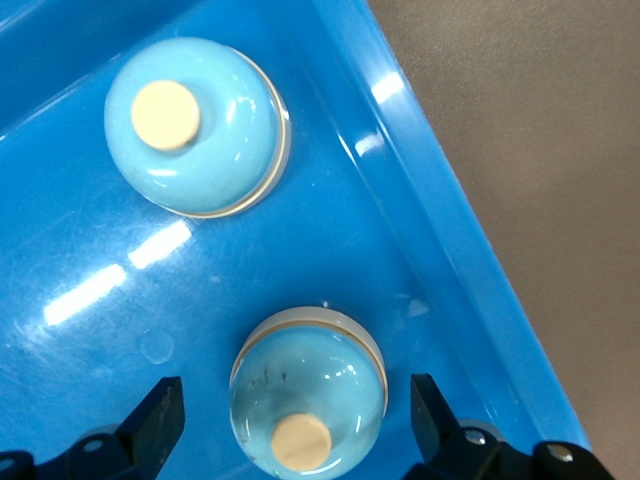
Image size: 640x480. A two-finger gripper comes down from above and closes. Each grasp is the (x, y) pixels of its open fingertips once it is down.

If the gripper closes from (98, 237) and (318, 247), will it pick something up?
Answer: No

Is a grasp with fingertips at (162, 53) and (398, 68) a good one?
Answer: No

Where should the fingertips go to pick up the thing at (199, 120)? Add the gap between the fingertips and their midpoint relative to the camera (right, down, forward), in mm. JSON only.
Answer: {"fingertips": [[174, 237], [244, 23]], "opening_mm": 82, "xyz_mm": [-42, -39, 141]}

